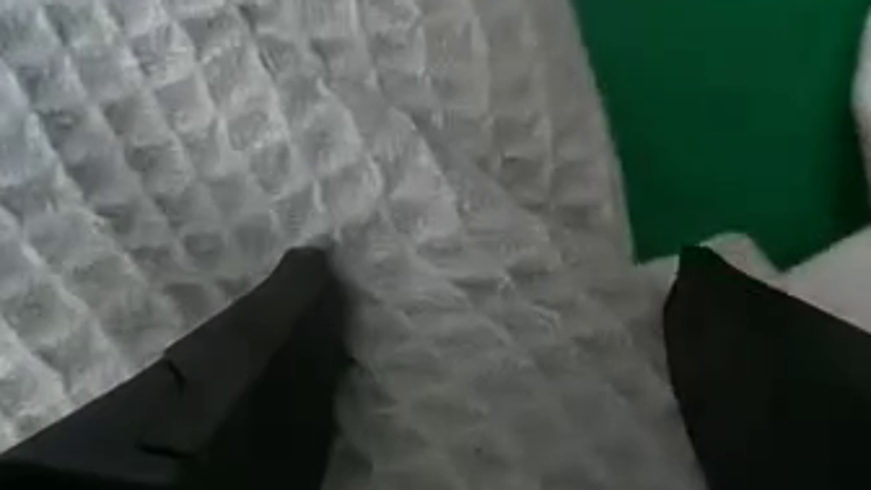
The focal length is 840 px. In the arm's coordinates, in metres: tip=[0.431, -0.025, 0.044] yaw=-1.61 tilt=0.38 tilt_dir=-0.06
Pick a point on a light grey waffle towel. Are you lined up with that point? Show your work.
Light grey waffle towel: pixel (79, 9)
Going straight down, the gripper lands at: (500, 294)
Error right in the picture ~ -0.052 m
Error up in the picture ~ 0.037 m
Picture right, in the arm's axes = (cos(yaw), sin(yaw)) = (cos(-1.61), sin(-1.61)) = (-0.039, -0.999)
Picture up, in the arm's axes = (-sin(yaw), cos(yaw)) = (0.999, -0.039)
Move = error right * picture right + error up * picture up = -0.052 * (-0.039, -0.999) + 0.037 * (0.999, -0.039) = (0.039, 0.051) m
Target = tip + move = (0.431, -0.025) + (0.039, 0.051) = (0.470, 0.026) m
Distance to move = sqrt(0.039**2 + 0.051**2) = 0.064 m
Lined up (within 0.02 m)? 0.064 >= 0.02, so no
